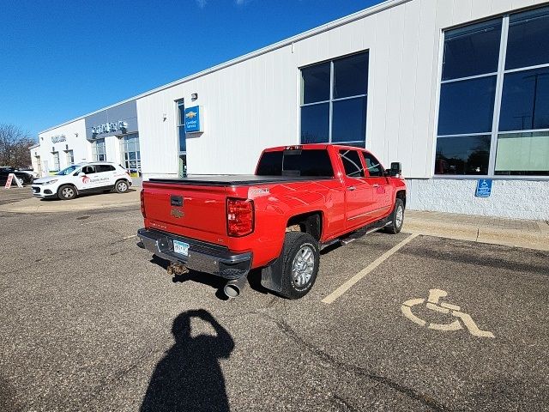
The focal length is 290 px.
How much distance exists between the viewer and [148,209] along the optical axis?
4.05m

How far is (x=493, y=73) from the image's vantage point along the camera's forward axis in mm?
8570

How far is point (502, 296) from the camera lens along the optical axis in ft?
12.2

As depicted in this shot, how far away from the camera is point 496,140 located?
8.55 metres

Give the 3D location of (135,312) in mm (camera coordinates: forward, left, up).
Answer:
(3447, 1634, -1242)

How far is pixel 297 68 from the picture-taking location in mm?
12672

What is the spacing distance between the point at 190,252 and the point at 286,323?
1.28m

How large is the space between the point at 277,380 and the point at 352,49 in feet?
38.3

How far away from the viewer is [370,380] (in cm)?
231

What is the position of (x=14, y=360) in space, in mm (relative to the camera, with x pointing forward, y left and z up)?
(2605, 2307, -1365)

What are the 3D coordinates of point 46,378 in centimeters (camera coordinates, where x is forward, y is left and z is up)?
(237, 184, -139)

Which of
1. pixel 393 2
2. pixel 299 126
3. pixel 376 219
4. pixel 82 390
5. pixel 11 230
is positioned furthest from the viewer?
pixel 299 126

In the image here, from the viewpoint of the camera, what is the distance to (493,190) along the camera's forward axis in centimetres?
866

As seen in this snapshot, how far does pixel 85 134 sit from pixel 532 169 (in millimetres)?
37311

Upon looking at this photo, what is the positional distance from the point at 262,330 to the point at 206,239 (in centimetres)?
112

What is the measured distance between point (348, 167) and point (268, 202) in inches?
90.6

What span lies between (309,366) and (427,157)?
29.7 ft

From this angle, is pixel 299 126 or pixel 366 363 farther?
pixel 299 126

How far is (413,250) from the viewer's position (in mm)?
5766

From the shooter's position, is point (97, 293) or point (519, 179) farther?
point (519, 179)

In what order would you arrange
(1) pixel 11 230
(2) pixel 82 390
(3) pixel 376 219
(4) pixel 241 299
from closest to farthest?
(2) pixel 82 390, (4) pixel 241 299, (3) pixel 376 219, (1) pixel 11 230

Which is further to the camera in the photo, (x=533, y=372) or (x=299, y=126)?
(x=299, y=126)

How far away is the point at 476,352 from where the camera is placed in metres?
2.64
